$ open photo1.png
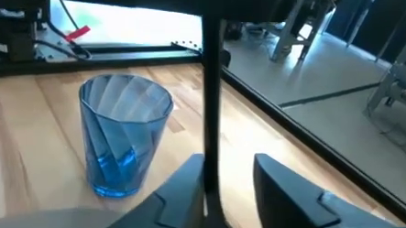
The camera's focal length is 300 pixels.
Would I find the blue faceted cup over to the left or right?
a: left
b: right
a: left
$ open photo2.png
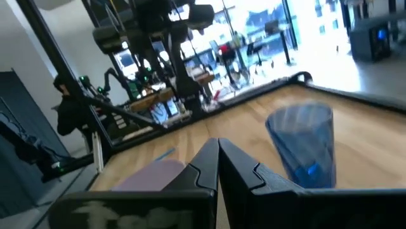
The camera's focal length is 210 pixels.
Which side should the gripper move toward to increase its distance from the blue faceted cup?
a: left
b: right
a: left
